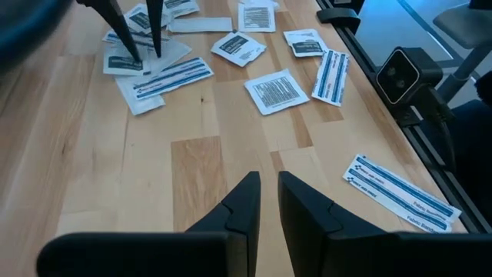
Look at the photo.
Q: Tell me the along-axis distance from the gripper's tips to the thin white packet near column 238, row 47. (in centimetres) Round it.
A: around 24 cm
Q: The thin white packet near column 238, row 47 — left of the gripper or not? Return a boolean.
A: true
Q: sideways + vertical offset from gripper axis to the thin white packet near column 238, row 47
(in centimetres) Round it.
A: left: 2 cm, then up: 6 cm
